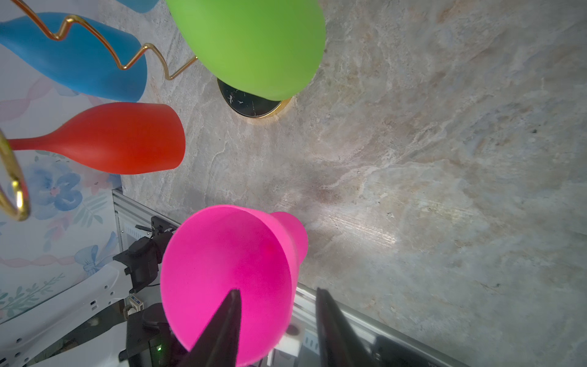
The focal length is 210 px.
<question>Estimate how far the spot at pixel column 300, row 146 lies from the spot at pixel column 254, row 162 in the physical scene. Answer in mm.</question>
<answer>98 mm</answer>
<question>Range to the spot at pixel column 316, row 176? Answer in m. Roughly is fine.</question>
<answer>0.34 m</answer>
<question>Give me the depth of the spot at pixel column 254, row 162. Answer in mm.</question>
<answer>395 mm</answer>
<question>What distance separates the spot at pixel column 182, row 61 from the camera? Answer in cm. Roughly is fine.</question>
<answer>42 cm</answer>
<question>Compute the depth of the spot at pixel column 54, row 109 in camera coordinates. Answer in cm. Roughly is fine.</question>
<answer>52 cm</answer>
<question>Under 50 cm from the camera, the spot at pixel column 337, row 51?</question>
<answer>yep</answer>
